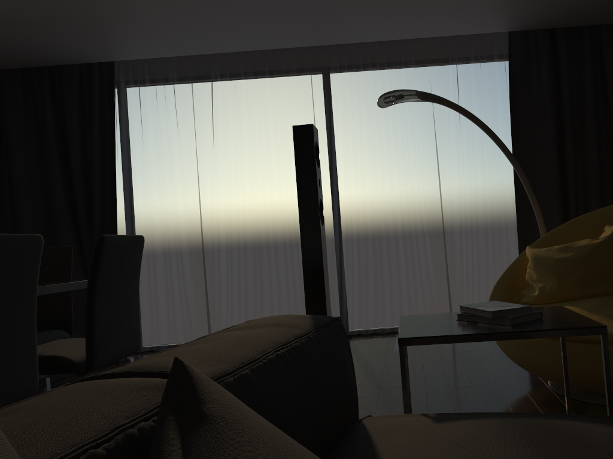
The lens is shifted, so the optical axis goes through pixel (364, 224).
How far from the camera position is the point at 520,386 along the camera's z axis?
113 inches

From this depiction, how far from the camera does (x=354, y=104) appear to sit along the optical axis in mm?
4862

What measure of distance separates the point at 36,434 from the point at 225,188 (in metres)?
4.38

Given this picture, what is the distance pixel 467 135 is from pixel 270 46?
1.90 meters

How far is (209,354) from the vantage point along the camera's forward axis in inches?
37.7

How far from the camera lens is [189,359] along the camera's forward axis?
3.00 ft

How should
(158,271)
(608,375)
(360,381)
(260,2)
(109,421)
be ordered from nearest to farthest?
(109,421) < (608,375) < (360,381) < (260,2) < (158,271)

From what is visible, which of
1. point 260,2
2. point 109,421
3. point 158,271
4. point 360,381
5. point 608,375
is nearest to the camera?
point 109,421

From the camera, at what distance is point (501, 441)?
1028 millimetres

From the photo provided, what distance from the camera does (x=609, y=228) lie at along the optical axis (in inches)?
123

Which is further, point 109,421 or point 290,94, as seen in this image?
point 290,94

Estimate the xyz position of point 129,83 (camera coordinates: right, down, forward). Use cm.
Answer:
(-214, -129, 480)

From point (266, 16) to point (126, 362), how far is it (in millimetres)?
2984

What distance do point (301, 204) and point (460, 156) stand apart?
10.6 feet

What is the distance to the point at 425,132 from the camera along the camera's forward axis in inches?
191

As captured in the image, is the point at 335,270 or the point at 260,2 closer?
the point at 260,2

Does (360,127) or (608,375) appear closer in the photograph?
(608,375)

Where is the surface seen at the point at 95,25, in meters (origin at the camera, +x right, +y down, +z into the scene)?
(-1.88, -1.39, 3.68)

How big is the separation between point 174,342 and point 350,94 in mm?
2766

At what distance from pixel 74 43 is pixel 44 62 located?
0.53 meters

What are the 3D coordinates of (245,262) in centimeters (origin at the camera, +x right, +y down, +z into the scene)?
(-107, 34, 474)

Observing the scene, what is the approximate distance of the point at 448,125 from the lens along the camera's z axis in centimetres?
488

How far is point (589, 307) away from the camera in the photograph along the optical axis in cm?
263
